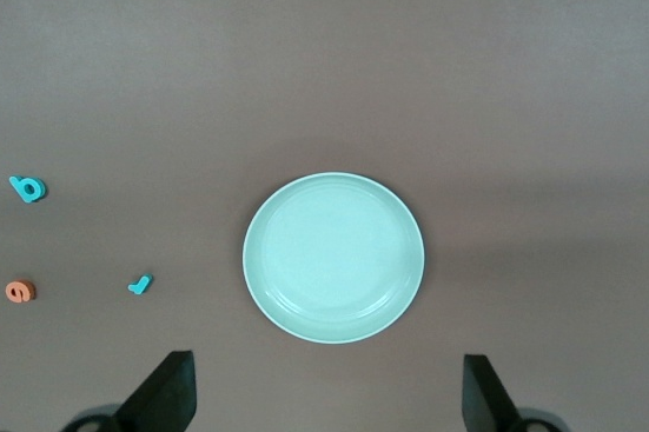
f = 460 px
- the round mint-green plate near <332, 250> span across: 7.7 inches
